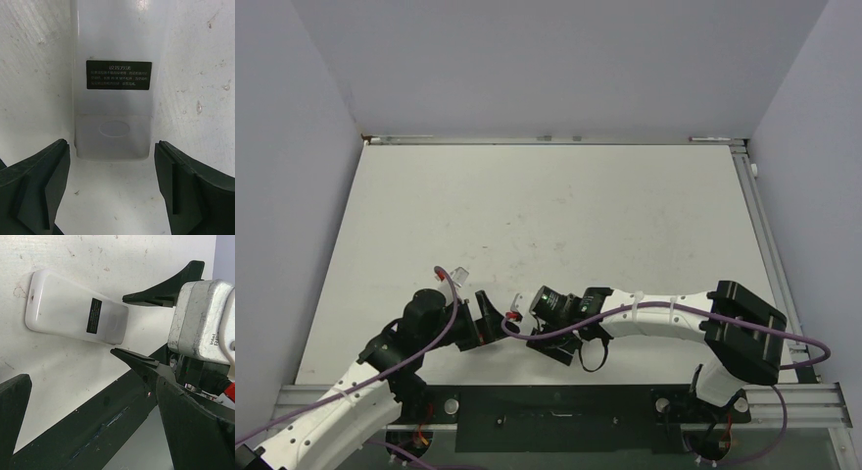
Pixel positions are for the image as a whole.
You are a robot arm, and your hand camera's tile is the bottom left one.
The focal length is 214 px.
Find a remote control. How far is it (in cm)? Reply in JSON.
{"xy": [75, 314], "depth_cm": 21.1}
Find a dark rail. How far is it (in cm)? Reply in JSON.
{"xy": [99, 421], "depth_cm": 30.9}
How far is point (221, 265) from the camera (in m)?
0.662
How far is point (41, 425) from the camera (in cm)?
22.5
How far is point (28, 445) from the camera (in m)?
0.218
